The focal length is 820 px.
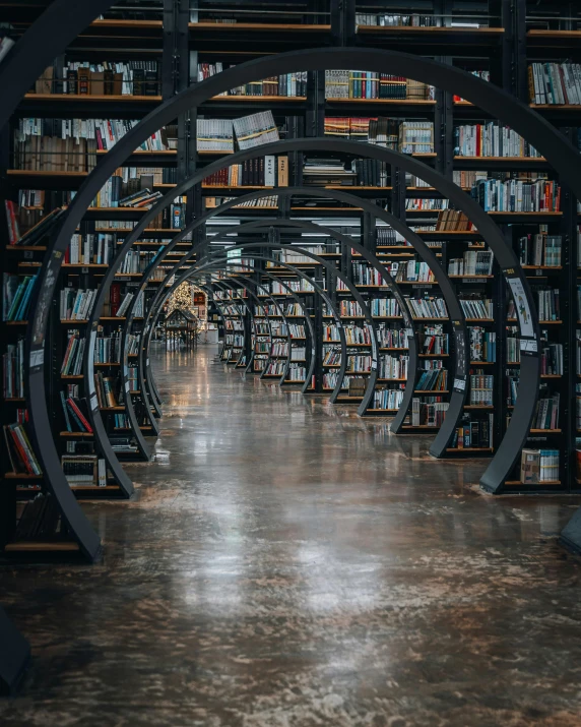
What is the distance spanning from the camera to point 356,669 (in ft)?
10.9

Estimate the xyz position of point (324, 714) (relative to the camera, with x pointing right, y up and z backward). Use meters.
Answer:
(0.12, -1.26, -2.92)

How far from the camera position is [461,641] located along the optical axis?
3.63 meters

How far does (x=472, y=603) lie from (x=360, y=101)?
397 centimetres

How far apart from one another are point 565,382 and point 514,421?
1.80ft

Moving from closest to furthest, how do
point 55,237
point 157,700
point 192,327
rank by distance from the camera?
point 157,700 < point 55,237 < point 192,327

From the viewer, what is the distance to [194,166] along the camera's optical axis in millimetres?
6695

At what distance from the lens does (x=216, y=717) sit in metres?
2.90

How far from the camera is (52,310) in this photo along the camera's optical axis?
6.00 m

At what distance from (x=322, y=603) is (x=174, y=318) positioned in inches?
1488

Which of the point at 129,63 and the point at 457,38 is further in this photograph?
the point at 129,63

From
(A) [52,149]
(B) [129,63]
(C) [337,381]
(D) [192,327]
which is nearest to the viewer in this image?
(A) [52,149]

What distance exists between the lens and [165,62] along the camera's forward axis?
527cm

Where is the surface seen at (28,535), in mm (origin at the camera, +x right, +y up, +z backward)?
(-1603, -1052, -5000)

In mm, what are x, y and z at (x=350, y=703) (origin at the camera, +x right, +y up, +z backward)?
(223, -1254, -3016)

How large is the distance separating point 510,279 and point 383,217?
2094mm

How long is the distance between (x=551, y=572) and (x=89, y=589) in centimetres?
258

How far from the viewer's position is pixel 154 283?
13695 mm

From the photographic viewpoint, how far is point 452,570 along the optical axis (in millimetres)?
4719

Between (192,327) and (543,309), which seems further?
(192,327)

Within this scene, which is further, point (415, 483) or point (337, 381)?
point (337, 381)

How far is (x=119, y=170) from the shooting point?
8.25m

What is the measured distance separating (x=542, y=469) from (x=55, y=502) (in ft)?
13.9
